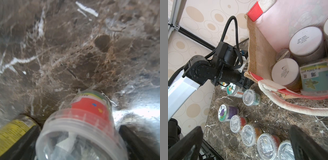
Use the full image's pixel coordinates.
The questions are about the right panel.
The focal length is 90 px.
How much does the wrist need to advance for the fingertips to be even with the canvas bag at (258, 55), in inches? Approximately 6.4 in.
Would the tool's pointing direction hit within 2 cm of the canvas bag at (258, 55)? Nope.
